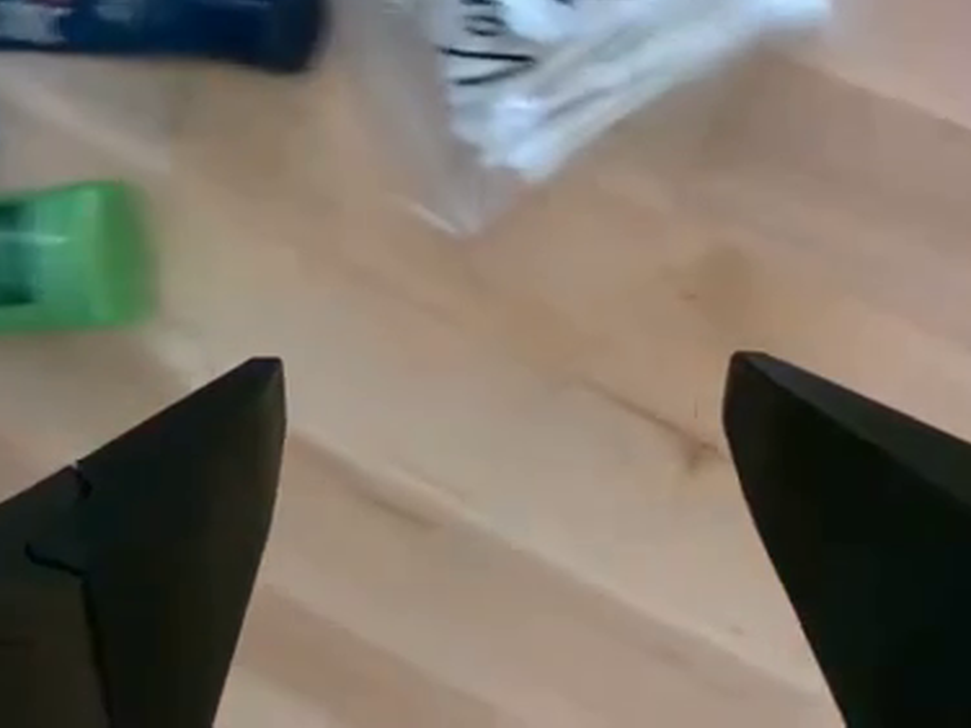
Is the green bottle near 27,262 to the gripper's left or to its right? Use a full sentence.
Relative to the end effector, the green bottle near 27,262 falls on the left.

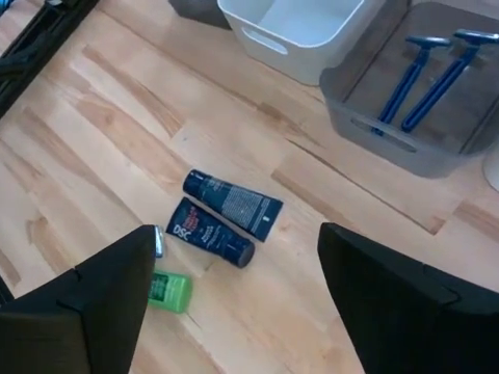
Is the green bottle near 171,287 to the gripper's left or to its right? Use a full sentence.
Relative to the end effector, the green bottle near 171,287 falls on the left.

